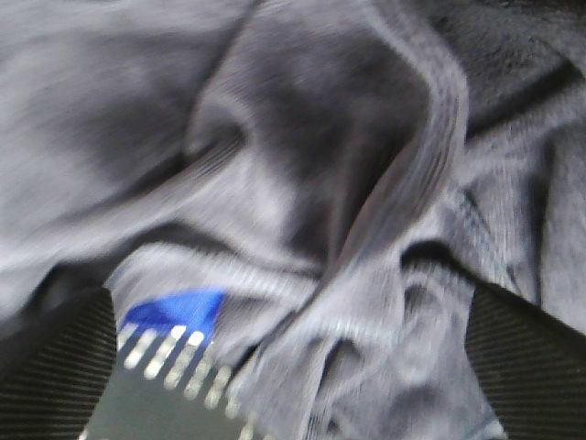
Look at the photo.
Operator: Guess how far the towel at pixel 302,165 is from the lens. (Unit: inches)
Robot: 6.7 inches.
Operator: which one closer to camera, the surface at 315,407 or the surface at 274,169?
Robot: The surface at 274,169.
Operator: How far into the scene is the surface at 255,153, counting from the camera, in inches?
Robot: 6.6 inches.
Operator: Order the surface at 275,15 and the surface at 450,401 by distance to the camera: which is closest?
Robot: The surface at 275,15.
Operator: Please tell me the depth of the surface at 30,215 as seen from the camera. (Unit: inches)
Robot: 6.4 inches.
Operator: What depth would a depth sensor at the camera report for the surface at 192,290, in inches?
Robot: 8.1 inches.
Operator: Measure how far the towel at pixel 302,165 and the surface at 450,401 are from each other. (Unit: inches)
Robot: 4.4 inches.
